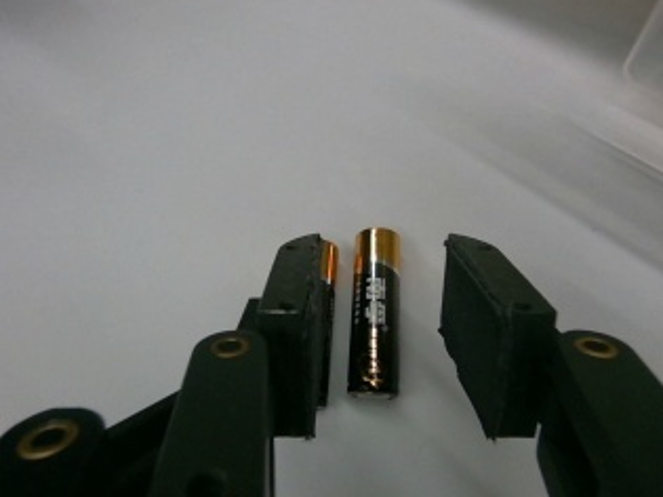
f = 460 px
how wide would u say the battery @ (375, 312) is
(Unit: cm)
1.3 cm
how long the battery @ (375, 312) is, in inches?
2.0 in
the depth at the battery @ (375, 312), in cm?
13.3 cm
